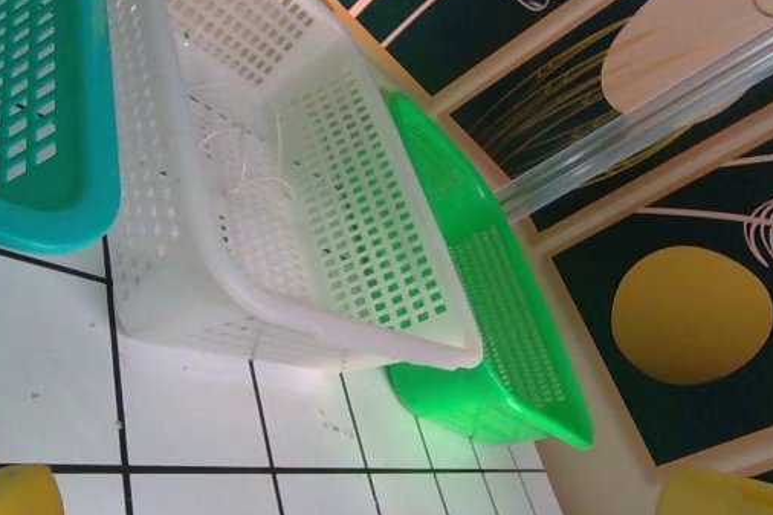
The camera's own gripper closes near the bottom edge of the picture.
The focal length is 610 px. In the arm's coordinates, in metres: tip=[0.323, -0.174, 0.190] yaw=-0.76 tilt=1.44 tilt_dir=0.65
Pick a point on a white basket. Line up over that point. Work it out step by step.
White basket: pixel (321, 321)
Where the gripper would land: below the image
Error right in the image ≈ 0.064 m
Error up in the image ≈ 0.143 m
Image right, in the arm's axes = (cos(yaw), sin(yaw)) = (cos(-0.76), sin(-0.76)) = (0.725, -0.689)
Image up, in the arm's axes = (-sin(yaw), cos(yaw)) = (0.689, 0.725)
Move = error right × image right + error up × image up = 0.064 × (0.725, -0.689) + 0.143 × (0.689, 0.725) = (0.145, 0.060) m
Goal = tip + move = (0.323, -0.174) + (0.145, 0.060) = (0.468, -0.114) m
Length of the move = √(0.145² + 0.060²) = 0.157 m
Already lined up (within 0.02 m)? 0.157 ≥ 0.02, so no
